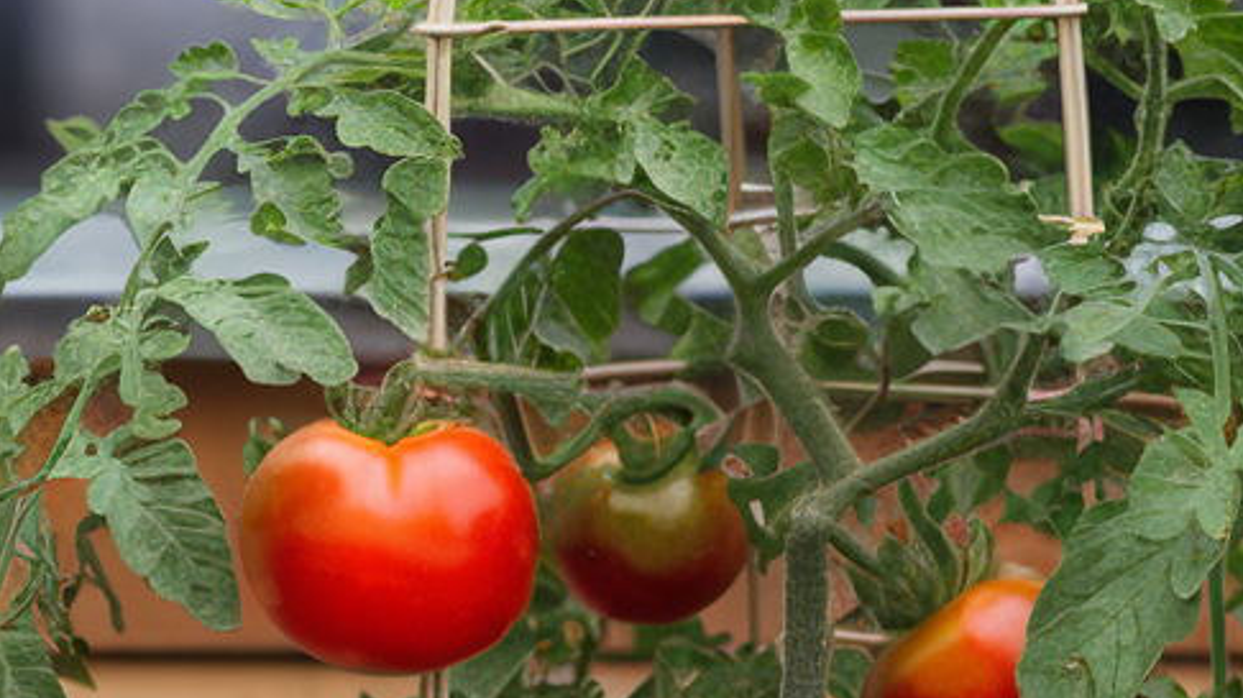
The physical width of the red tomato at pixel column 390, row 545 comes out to 0.072 meters.
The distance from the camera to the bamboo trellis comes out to 0.970 meters.
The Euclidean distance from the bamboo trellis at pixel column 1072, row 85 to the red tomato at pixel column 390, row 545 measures 0.207 meters.
